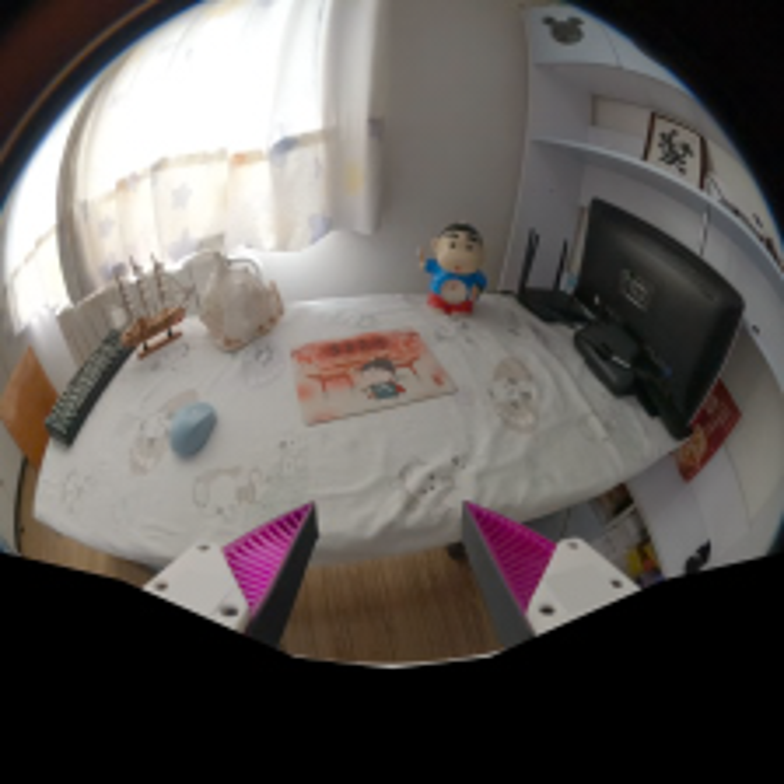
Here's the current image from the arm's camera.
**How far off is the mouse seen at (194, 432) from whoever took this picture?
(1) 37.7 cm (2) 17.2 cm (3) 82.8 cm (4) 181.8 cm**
1

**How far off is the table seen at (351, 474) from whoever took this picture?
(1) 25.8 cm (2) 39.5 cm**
2

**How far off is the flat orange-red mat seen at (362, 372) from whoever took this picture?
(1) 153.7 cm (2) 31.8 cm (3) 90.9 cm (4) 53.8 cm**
4

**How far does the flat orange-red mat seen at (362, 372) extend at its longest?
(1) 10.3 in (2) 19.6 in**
1

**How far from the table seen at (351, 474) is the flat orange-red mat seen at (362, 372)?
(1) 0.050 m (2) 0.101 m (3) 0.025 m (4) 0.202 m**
4

